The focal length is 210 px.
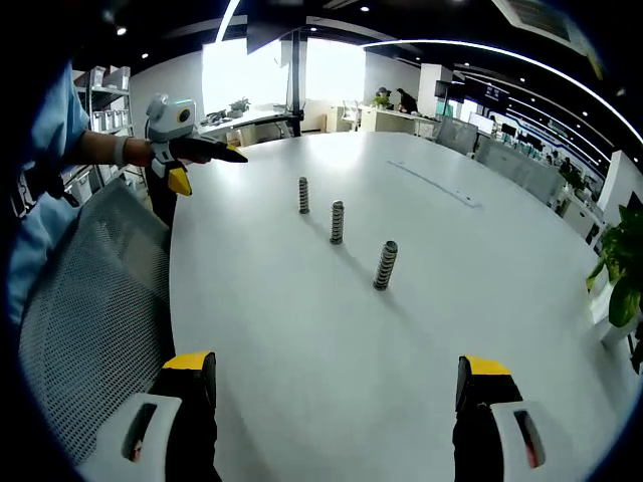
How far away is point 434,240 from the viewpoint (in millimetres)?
298

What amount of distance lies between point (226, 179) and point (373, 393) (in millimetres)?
524

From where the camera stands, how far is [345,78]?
3581mm

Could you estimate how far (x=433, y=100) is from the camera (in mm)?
3597

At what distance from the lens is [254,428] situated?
0.119 m

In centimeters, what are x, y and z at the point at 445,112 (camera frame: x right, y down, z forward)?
(192.6, -243.2, 260.6)

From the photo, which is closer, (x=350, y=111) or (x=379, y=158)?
(x=379, y=158)

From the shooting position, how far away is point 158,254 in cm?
26.8

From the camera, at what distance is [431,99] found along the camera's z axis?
142.47 inches

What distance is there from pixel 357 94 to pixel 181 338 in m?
5.451

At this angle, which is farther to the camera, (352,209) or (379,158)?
(379,158)

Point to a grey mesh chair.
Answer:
(91,301)

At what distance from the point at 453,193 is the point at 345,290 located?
1.316 feet

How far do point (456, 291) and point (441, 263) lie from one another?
1.93 inches

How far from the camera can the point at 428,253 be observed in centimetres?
27.6

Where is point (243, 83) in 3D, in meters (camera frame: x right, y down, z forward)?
(-1.686, -3.338, 2.831)

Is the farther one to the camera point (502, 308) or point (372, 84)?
point (372, 84)

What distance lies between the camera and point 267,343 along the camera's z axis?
178 mm
